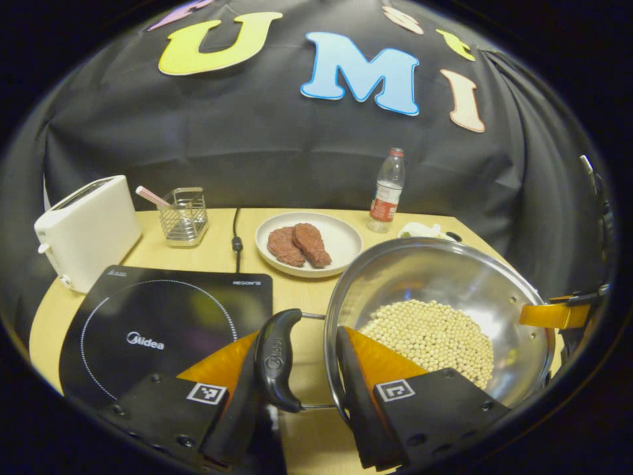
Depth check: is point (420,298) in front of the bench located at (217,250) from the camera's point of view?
yes
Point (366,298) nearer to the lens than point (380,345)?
no
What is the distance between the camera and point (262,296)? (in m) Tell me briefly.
The image puts point (262,296) at a depth of 0.238 m.
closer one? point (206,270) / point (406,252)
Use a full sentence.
Comparing how far point (206,270) and point (406,252) are from the camera, the nearer is point (406,252).
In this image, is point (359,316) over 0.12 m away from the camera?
yes
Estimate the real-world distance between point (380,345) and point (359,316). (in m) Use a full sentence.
A string stretched from point (380,345) to point (359,316) would measure 0.096 m.
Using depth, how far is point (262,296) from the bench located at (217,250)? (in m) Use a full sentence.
A straight line from point (262,296) to the bench located at (217,250) would be 0.201 m long.
